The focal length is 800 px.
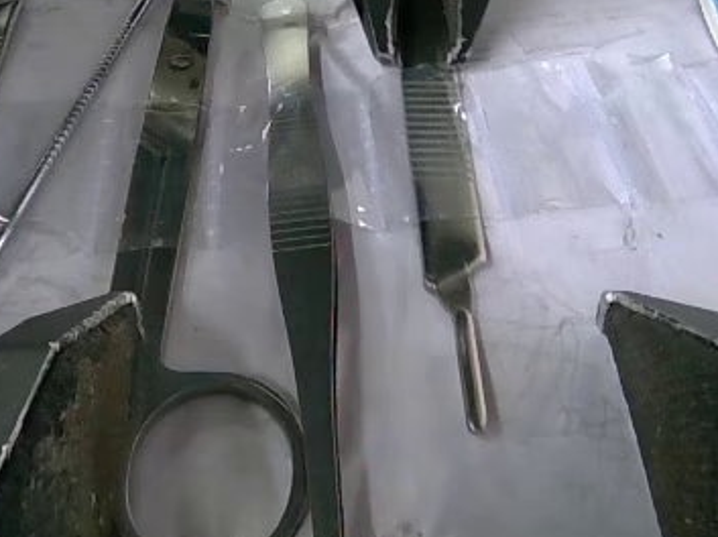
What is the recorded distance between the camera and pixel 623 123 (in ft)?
0.392

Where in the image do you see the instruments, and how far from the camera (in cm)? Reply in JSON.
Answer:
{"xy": [153, 192], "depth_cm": 10.9}

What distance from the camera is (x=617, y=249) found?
10.6 cm

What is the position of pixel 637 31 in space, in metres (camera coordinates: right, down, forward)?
(0.045, -0.039, 0.132)

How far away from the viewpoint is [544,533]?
8.4 cm

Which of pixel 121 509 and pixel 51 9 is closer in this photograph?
pixel 121 509

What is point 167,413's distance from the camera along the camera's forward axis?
0.091 meters

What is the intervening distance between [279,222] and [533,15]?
6.2 centimetres

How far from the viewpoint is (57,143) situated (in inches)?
4.46

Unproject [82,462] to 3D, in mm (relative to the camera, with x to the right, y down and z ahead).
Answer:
(-29, 20, 81)

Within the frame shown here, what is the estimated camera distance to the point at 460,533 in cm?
8.3

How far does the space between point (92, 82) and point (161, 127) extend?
1.6 cm

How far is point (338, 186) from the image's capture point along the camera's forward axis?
11.1cm

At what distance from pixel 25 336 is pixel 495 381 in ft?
0.171

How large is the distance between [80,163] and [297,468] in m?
0.055

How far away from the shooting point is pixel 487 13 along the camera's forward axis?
13.7cm
